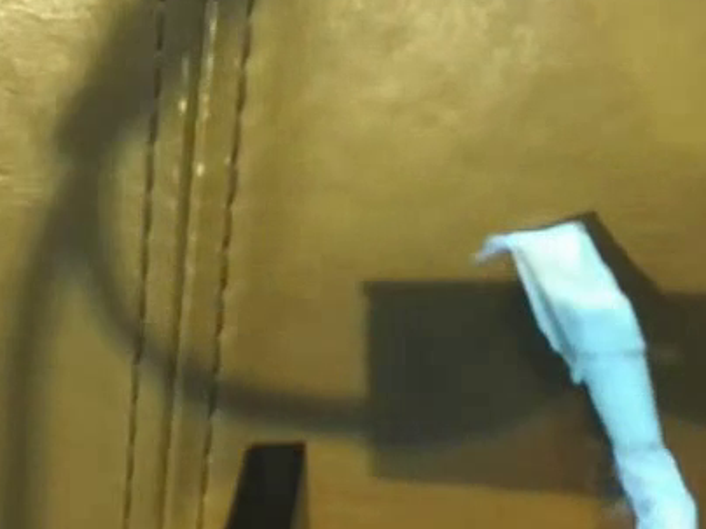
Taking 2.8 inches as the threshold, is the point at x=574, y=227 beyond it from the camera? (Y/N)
Y
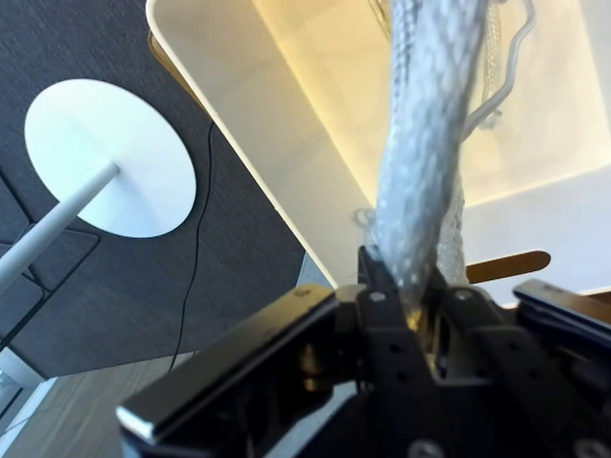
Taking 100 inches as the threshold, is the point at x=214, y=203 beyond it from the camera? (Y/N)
N
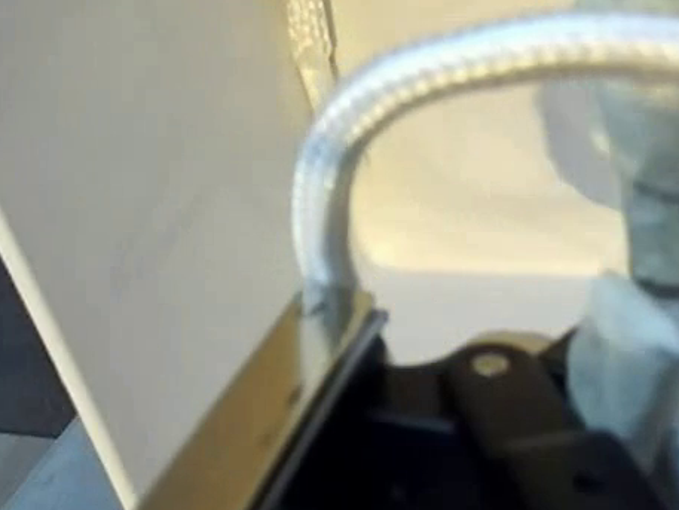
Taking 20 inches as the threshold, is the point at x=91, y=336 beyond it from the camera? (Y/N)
N
